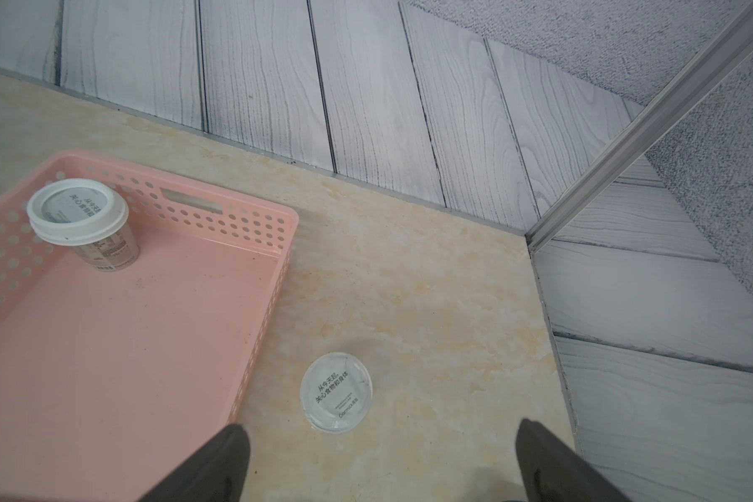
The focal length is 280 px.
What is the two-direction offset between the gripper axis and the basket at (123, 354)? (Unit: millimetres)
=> 267 millimeters left, 114 millimeters down
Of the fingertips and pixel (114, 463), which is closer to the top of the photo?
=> the fingertips
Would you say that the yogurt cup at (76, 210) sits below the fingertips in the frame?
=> no
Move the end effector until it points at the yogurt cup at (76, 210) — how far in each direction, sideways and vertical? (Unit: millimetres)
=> 309 millimeters left, 10 millimeters up
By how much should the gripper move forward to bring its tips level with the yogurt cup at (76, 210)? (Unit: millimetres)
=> about 207 millimeters
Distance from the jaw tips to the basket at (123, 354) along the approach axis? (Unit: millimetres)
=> about 152 millimeters
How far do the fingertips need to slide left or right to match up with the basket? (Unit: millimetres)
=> 267 millimeters left
